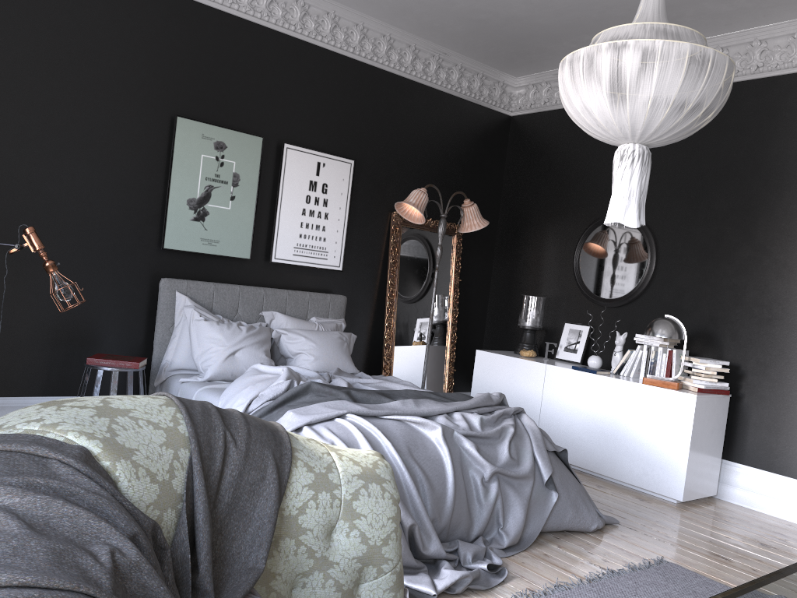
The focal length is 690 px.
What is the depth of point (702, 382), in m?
5.691
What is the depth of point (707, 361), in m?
5.682
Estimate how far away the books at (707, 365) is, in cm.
571.8
